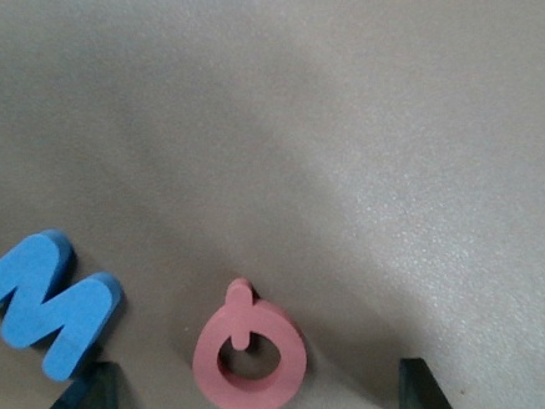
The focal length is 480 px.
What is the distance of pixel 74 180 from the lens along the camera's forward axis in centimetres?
14.5

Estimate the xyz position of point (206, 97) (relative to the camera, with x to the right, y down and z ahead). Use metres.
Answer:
(-0.019, -0.032, 0.143)

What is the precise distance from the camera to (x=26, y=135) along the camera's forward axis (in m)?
0.14

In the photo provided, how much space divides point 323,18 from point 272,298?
85mm

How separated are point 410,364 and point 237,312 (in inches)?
2.10

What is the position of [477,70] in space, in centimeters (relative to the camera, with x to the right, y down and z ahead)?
(6.2, -4.0, 14.1)

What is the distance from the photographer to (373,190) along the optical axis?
14.4 cm

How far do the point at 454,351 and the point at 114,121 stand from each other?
0.409 feet

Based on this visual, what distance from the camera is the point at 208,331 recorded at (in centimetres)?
14.0

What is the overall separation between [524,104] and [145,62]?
114mm

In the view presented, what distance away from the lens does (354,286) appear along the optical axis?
0.482 feet

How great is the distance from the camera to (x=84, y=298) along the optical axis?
0.459 feet

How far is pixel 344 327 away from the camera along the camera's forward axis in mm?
148

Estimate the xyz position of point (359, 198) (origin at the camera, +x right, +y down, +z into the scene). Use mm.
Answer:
(26, -2, 145)

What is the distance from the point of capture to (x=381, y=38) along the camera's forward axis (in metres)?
0.14

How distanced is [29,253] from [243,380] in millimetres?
72

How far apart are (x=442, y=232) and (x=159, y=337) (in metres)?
0.09

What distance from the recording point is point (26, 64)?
14.3cm
